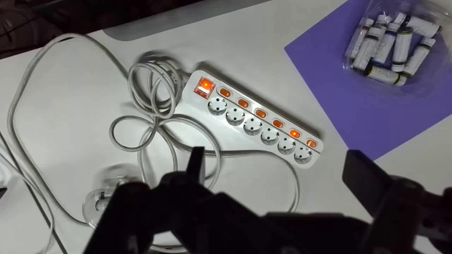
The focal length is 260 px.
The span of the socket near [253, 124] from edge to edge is 4 cm.
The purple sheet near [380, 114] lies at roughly 56 cm from the camera.
